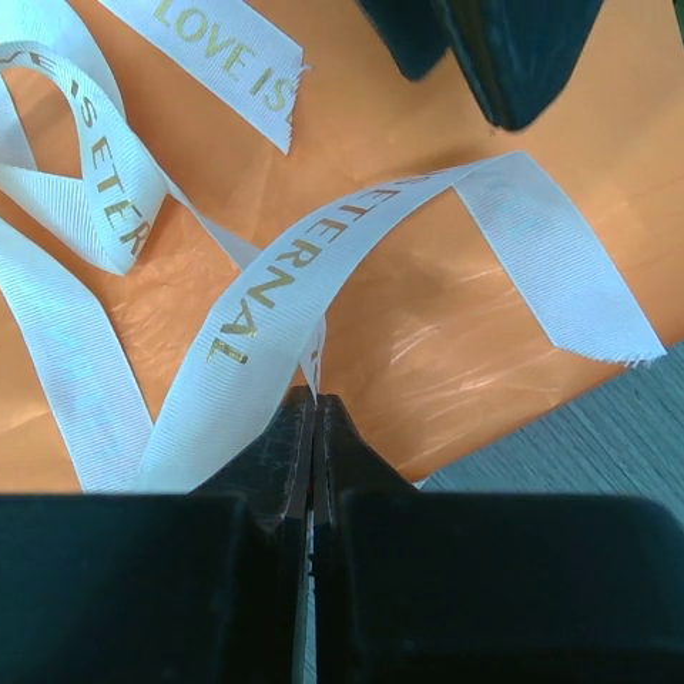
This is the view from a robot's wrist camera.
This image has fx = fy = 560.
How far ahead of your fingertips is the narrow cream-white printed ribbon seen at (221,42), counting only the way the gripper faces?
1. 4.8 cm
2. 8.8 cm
2
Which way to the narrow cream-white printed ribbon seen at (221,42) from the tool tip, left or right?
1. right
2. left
2
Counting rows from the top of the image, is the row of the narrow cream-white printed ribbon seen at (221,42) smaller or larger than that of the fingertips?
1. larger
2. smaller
2
